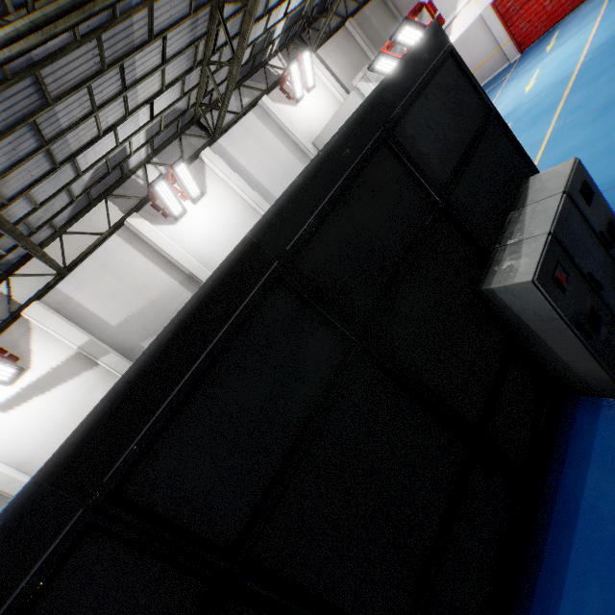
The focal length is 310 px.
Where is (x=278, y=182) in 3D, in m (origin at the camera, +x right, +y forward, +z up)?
(-1.31, 13.71, 5.59)

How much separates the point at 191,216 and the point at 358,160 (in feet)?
33.9

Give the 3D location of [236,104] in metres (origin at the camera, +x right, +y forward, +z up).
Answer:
(-3.06, 13.32, 8.80)

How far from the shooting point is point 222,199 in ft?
40.9

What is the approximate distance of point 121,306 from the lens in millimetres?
10469

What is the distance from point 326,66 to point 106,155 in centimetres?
1235

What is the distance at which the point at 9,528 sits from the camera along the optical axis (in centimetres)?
165

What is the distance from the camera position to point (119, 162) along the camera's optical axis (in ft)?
33.2

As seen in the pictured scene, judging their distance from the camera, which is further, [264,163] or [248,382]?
[264,163]

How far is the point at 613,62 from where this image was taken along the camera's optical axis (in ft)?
29.6

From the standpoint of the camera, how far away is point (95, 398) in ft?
32.3

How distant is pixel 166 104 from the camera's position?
9961 mm

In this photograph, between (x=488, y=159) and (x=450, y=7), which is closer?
(x=488, y=159)

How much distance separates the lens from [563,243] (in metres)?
3.39

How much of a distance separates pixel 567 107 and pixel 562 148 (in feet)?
8.35

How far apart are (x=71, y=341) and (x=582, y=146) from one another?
15076mm

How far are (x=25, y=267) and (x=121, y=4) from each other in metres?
7.75

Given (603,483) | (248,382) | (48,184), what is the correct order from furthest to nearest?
(48,184) > (603,483) > (248,382)

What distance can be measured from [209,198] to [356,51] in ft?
41.0

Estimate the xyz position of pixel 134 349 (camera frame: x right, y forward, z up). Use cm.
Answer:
(-591, 1048, -143)

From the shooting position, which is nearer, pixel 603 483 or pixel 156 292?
pixel 603 483

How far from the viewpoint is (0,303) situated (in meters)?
9.15

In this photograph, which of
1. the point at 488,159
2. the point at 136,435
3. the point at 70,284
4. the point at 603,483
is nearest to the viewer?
the point at 136,435
